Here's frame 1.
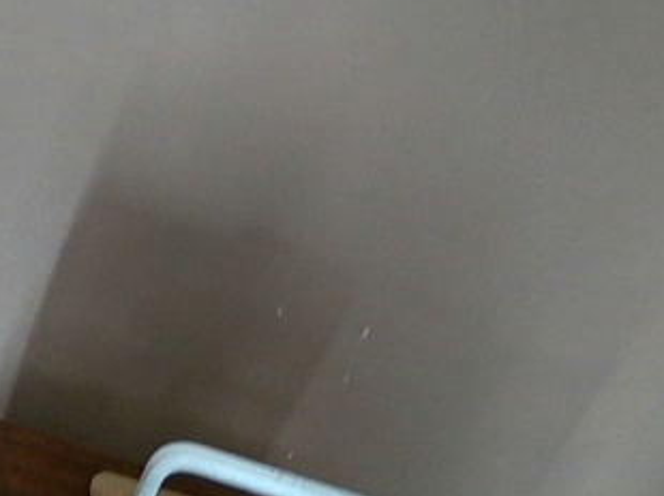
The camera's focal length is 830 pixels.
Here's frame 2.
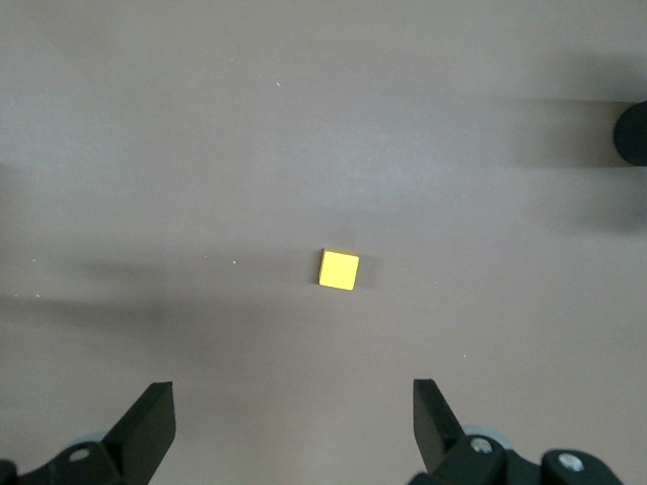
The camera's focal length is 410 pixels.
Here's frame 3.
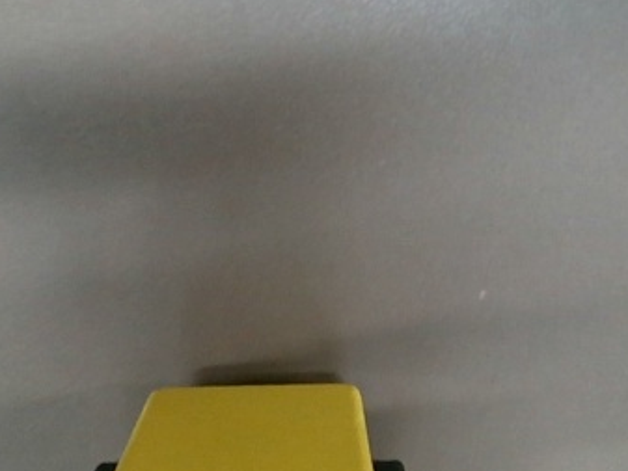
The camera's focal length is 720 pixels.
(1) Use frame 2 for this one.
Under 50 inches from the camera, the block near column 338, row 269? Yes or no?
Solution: yes
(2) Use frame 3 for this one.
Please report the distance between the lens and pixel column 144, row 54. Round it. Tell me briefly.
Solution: Looks like 6 inches.
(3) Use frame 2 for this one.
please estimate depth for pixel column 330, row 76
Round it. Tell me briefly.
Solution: Approximately 23 inches.
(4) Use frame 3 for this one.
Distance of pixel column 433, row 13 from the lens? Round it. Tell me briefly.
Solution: 6 inches.
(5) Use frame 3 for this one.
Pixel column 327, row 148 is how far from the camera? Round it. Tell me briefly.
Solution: Roughly 6 inches.
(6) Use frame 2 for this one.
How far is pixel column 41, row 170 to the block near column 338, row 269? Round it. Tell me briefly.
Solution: Roughly 19 inches in a straight line.
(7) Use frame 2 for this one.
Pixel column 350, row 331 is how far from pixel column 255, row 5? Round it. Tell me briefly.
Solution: roughly 20 inches
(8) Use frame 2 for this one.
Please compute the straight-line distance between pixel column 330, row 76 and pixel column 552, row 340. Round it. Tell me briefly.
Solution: Straight line: 21 inches.
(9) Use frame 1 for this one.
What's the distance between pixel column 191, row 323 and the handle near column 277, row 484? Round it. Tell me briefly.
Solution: Best guess: 6 inches.
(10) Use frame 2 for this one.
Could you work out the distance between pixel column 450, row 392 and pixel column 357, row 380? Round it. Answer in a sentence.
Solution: I get 6 inches.
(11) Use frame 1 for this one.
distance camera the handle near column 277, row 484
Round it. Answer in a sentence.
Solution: It's about 15 inches away.
